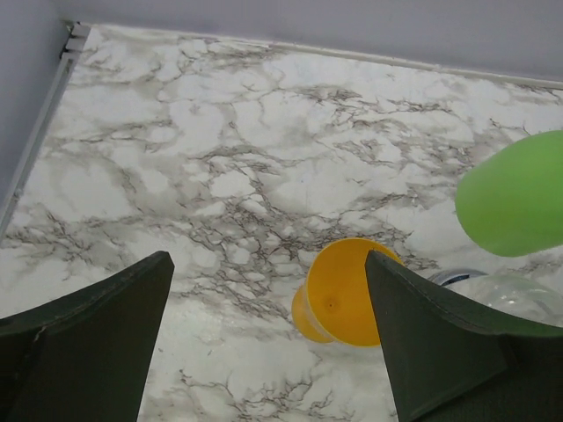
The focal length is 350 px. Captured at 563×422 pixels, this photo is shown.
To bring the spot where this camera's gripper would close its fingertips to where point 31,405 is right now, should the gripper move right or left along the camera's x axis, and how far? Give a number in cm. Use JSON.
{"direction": "left", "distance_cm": 4.3}

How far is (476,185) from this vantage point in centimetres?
25.8

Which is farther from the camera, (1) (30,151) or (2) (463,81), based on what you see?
(2) (463,81)

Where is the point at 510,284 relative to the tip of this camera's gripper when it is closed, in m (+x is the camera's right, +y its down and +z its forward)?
(0.140, 0.022, 0.052)

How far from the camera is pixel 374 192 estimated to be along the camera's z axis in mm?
475

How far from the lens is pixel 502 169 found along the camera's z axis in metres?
0.234

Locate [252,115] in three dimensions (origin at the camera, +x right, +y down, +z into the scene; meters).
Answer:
(-0.046, -0.146, 0.505)

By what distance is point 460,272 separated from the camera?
0.440 meters

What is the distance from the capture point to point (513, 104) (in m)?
0.546

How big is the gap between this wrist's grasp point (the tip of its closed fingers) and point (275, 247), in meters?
0.290

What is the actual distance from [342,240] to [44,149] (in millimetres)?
433

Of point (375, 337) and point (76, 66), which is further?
point (76, 66)

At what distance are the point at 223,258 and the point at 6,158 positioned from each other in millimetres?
334

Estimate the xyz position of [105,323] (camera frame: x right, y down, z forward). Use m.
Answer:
(-0.049, 0.029, 0.093)

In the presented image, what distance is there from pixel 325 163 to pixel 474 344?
431 mm

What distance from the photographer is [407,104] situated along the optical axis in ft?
1.743

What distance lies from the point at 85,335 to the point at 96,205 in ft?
1.341

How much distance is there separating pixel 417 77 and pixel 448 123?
0.304ft

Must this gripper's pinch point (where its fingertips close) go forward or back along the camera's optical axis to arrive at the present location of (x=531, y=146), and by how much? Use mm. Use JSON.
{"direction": "forward", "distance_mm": 70}

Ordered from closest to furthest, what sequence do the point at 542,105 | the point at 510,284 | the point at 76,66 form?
1. the point at 510,284
2. the point at 76,66
3. the point at 542,105

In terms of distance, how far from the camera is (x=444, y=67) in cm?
56.3

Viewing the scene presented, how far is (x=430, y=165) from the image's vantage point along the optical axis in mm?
496

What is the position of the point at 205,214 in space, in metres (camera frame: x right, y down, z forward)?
(-0.102, -0.002, 0.447)

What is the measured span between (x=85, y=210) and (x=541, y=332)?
0.482 meters

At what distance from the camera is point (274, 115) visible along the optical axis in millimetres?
507

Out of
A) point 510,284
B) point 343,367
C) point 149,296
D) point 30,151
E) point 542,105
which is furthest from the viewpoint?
point 542,105

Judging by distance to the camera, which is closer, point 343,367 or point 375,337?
point 375,337
